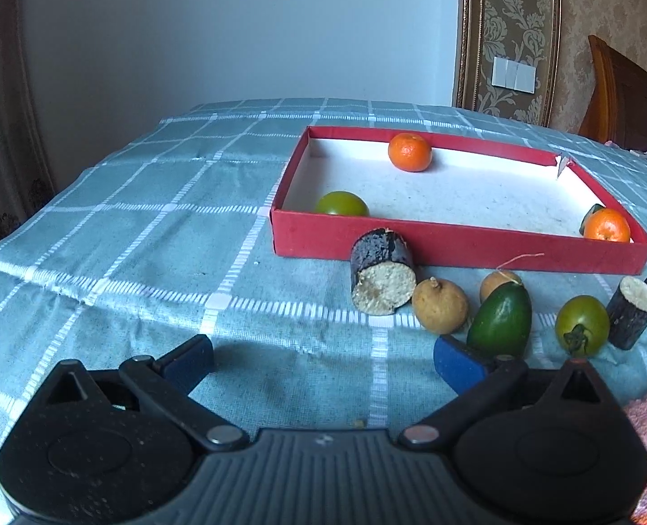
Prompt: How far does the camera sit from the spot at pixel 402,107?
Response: 0.60 m

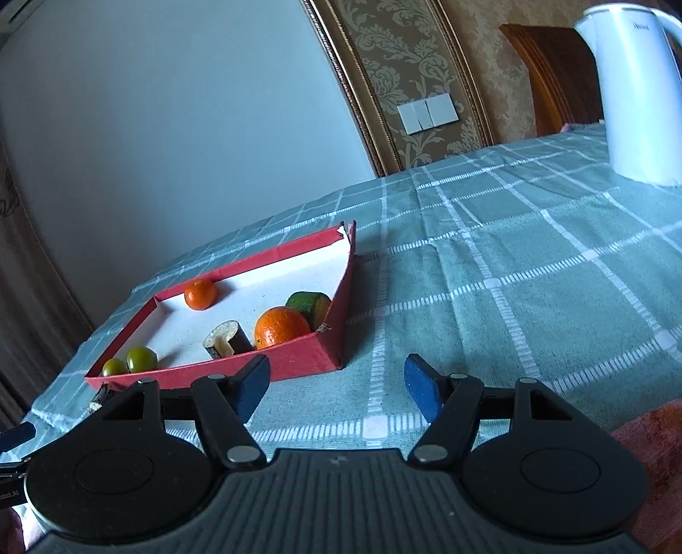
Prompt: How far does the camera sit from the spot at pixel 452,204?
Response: 0.38 m

